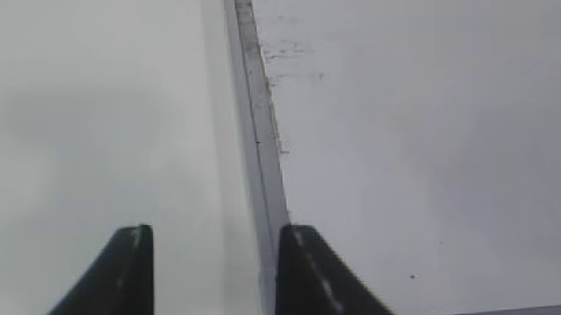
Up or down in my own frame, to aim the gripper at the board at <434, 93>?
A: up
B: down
B
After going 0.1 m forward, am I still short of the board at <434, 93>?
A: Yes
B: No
A
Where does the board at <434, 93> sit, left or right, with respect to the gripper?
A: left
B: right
B
